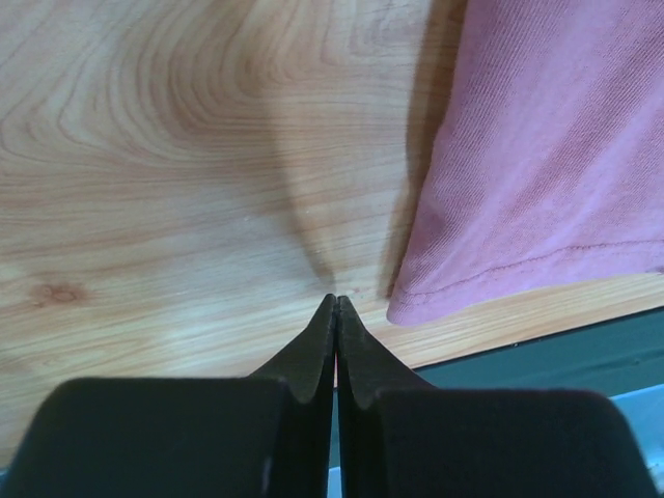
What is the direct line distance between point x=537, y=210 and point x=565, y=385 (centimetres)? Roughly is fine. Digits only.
19
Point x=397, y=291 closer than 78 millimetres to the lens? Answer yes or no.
No
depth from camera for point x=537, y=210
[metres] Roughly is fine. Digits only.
0.13
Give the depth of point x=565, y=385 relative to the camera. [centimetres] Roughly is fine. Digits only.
27
